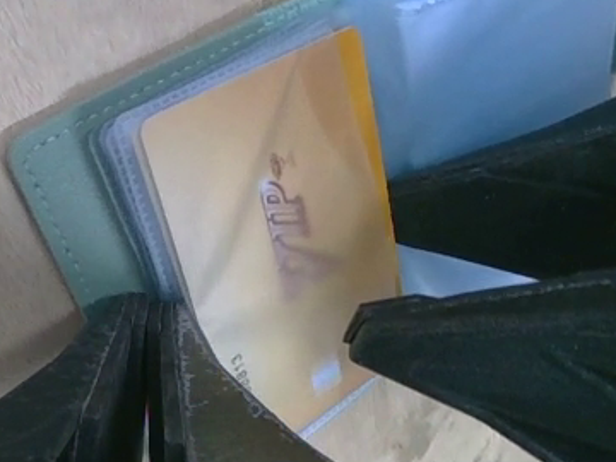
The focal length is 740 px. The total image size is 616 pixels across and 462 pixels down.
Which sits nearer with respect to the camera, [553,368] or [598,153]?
[553,368]

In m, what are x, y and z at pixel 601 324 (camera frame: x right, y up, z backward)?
(0.046, -0.015, -0.130)

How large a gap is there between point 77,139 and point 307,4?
58 mm

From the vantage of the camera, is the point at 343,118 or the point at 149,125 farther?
the point at 343,118

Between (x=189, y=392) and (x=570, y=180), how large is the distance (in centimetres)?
10.9

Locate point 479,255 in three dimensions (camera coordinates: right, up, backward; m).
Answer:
(0.040, -0.006, -0.187)

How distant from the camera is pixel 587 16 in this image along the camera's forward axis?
0.202m

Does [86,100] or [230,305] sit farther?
[230,305]

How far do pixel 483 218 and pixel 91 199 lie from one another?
0.091m

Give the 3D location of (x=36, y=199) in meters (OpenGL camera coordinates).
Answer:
(-0.051, 0.006, -0.132)

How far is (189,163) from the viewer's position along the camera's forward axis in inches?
5.52

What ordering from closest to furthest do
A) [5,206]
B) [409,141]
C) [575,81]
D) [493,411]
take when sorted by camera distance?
1. [5,206]
2. [493,411]
3. [409,141]
4. [575,81]

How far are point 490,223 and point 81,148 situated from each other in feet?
0.317

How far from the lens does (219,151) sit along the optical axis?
5.65 inches

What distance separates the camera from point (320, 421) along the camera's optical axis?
0.617ft

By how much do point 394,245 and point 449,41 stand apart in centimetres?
4.9

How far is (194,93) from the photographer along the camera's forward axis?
0.454 feet

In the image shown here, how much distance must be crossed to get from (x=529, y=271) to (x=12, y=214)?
0.122 m

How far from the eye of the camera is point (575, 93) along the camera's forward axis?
204 mm

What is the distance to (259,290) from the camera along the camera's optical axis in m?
0.158

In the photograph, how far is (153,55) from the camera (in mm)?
139

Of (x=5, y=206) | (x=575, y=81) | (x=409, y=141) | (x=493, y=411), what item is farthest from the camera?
(x=575, y=81)

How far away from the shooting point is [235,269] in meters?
0.153
